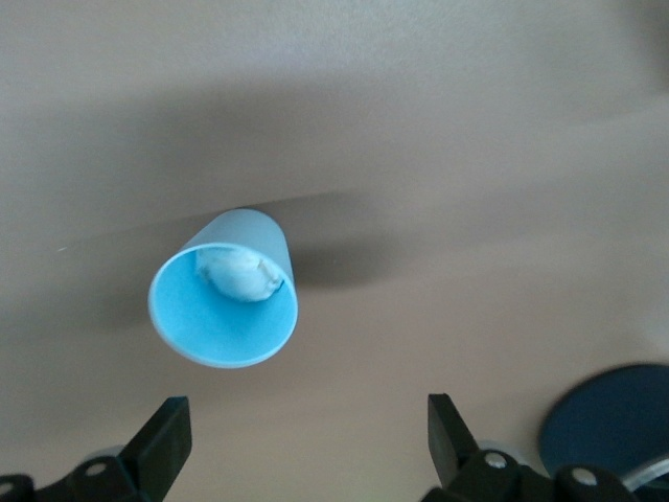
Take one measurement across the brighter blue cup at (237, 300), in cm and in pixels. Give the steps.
Actual size ≈ 7.4 cm
Opposite edges: (186, 244), (280, 347)
Size in pixels = √((280 − 186)² + (347 − 244)²) = 139 px
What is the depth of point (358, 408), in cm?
35.7
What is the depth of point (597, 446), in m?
0.319
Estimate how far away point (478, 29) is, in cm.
23.5
